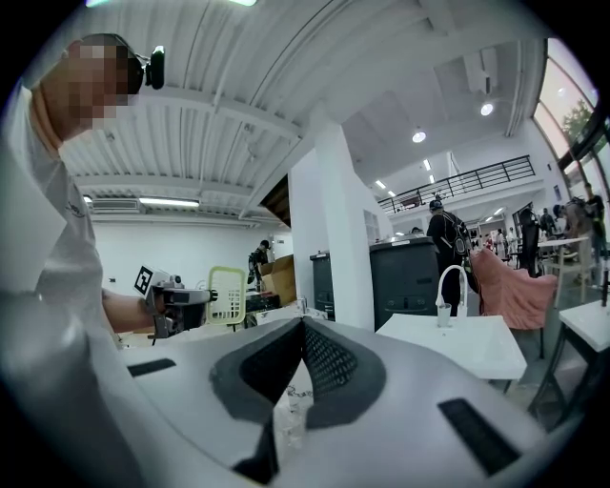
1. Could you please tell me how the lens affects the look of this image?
Wide fisheye distortion with dark corners
2. Which one is closer up, the point at (420, 336) or the point at (216, 235)?
The point at (420, 336).
3. how far is the point at (289, 311) from the point at pixel (226, 294) in real life
Roughly is fine.
Approximately 1.1 m.
4. Guess how far the point at (206, 192) is from the lens. Roughly is fine.
Approximately 2.3 m.
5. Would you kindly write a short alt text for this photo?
A fisheye view past a gripper shows a person in a white top holding a device in a large indoor space.
6. Check whether the distance from the camera to the point at pixel (226, 294) exceeds 0.1 m.
Yes.
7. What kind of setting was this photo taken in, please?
A large, white-walled indoor workspace
